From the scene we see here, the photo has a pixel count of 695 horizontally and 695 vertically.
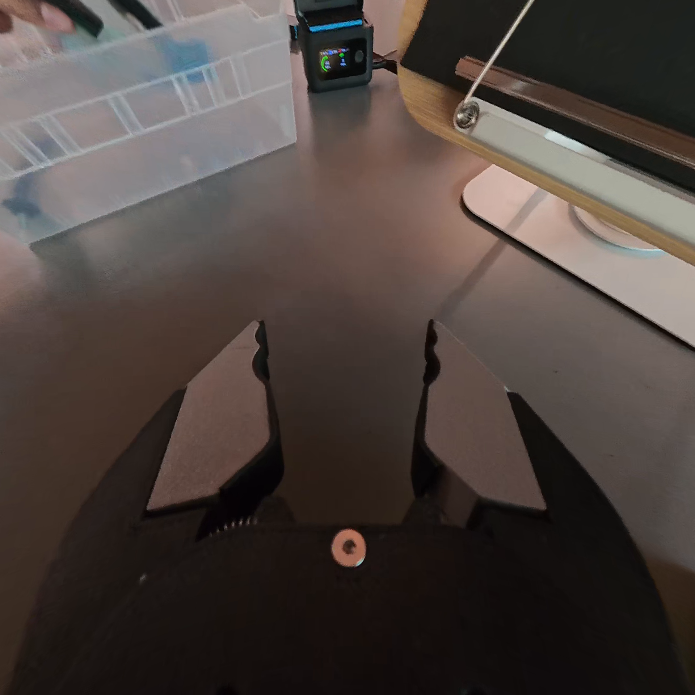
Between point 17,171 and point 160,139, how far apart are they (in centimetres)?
10.0

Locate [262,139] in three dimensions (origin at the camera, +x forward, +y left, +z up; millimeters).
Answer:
(282, 82, 202)

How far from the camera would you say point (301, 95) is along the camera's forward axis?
0.343 meters

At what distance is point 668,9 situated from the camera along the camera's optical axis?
11.4cm

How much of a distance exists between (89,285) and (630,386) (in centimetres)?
39.0

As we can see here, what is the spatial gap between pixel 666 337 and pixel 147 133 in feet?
1.336

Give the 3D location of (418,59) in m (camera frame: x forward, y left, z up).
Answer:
(0.171, -0.042, 0.169)

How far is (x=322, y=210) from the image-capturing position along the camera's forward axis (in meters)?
0.259

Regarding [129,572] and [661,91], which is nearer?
[129,572]

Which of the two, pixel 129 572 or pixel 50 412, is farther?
pixel 50 412

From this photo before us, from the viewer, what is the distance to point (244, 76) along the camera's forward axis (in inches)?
9.21

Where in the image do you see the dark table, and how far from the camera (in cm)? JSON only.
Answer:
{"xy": [338, 232], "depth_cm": 24.7}

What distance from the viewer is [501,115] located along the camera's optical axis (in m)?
0.144

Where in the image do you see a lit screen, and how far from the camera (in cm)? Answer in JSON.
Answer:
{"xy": [338, 59], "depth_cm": 31.7}

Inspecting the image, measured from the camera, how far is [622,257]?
220mm

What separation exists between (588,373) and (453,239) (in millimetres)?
135

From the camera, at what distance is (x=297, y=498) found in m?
0.161

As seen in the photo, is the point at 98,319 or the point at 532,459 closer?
the point at 532,459

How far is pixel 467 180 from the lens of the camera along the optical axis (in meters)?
0.269
